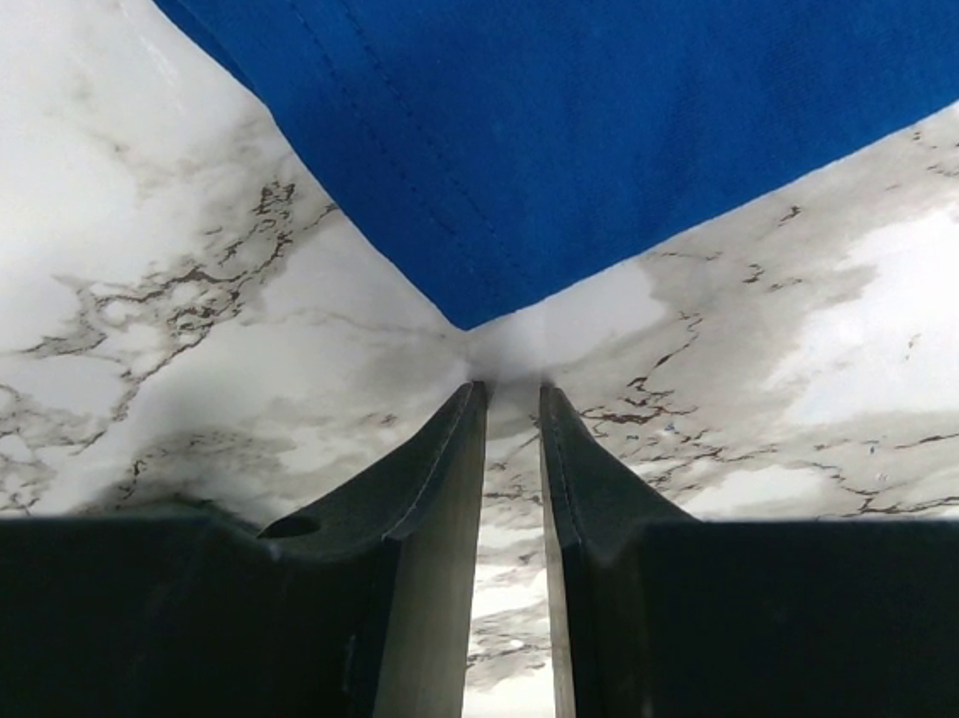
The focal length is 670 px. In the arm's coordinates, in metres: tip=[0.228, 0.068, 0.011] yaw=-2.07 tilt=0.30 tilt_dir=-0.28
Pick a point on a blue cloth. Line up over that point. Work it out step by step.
Blue cloth: pixel (528, 89)
Spot straight below the gripper: (508, 396)
Error right in the picture ≈ 0.006 m
Error up in the picture ≈ 0.070 m
Picture right, in the arm's axes = (cos(yaw), sin(yaw)) = (cos(-2.07), sin(-2.07)) = (-0.479, -0.878)
Picture up, in the arm's axes = (-sin(yaw), cos(yaw)) = (0.878, -0.479)
Move = error right × picture right + error up × picture up = 0.006 × (-0.479, -0.878) + 0.070 × (0.878, -0.479) = (0.059, -0.039) m
New position = tip + move = (0.228, 0.068) + (0.059, -0.039) = (0.287, 0.029) m
Distance to move = √(0.059² + (-0.039)²) = 0.071 m
Lined up before the move (within 0.02 m)? 0.071 ≥ 0.02, so no
